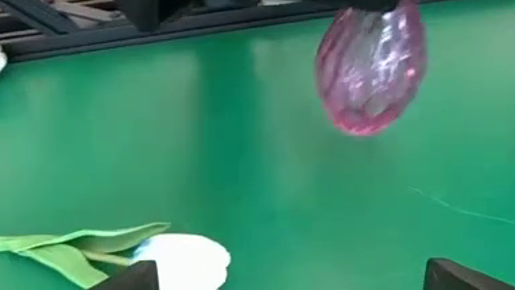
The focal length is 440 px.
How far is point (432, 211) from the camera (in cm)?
25.2
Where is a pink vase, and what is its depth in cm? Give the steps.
Position in the image: (371, 58)
Opposite edges: (357, 10), (388, 125)
Apparent size = sqrt((388 - 357)**2 + (125 - 10)**2) = 119 px
Physical size ~ 6.2 cm
Distance = focal length * physical size / apparent size = 440 * 6.2 / 119 = 22.9 cm
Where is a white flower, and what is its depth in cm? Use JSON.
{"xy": [190, 258], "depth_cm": 21.7}
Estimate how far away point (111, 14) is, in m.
0.381
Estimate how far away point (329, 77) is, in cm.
23.5
